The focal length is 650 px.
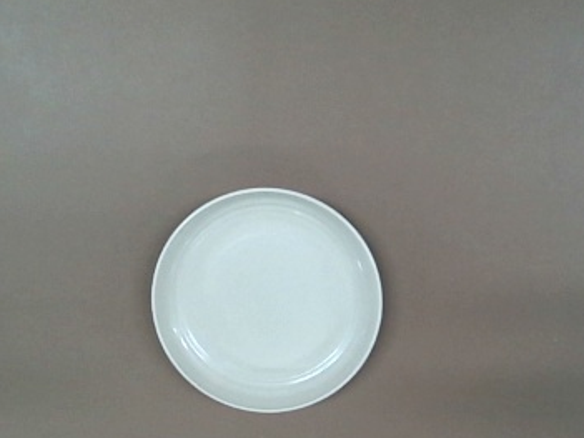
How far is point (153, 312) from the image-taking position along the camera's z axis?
55.9 cm

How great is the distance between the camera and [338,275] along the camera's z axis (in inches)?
22.29

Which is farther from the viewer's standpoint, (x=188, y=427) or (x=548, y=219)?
(x=188, y=427)

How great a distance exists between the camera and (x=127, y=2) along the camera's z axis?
0.56 m

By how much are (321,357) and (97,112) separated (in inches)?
11.37

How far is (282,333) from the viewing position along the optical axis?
0.58 m

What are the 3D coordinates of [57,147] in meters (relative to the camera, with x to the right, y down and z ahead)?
(-0.202, -0.060, 0.574)

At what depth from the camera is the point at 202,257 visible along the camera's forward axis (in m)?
0.57

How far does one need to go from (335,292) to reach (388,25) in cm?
22.8

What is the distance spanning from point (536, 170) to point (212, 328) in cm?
31.7

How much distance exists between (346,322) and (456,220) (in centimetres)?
13.1

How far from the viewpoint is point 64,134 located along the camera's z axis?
22.53 inches

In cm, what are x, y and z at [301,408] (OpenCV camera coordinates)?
(0.9, 17.7, 58.6)

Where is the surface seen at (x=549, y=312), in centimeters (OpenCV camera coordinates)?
(23.3, 8.4, 56.5)

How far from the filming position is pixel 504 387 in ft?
1.88

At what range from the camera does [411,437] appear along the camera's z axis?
1.915 feet

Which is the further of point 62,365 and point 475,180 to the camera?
point 62,365

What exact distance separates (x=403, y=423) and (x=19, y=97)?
44.6 centimetres

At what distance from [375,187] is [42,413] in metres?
0.38

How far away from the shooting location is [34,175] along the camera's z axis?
1.896 ft
